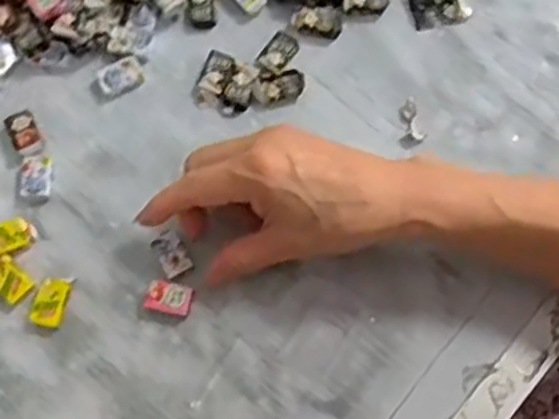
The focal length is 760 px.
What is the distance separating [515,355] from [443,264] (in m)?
0.07

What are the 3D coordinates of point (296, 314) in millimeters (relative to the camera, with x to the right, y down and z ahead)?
(10, 61, 438)

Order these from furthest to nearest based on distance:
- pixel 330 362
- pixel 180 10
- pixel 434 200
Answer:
pixel 180 10 > pixel 330 362 > pixel 434 200

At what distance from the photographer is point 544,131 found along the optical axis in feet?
1.51

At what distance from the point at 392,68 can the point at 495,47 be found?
2.62 inches

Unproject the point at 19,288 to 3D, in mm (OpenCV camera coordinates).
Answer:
(-151, 46, 444)

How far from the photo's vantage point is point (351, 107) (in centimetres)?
47.3

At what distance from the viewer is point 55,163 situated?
1.545 ft

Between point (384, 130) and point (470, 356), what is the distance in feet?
0.48

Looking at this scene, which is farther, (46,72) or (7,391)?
(46,72)

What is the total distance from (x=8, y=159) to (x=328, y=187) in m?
0.21

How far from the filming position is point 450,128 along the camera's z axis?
46.6 centimetres

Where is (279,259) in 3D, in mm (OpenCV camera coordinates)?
(0, 28, 419)

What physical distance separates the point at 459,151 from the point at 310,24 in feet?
0.41

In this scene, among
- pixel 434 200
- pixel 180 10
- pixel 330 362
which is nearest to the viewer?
pixel 434 200

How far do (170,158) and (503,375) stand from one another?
0.24 meters

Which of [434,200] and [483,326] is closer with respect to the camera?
[434,200]

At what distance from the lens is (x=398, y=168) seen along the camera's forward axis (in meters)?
0.41

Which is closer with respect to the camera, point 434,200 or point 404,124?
point 434,200

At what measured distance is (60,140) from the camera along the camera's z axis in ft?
1.56

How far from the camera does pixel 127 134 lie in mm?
475

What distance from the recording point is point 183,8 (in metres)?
0.48

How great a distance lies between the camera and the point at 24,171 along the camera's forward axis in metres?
0.46
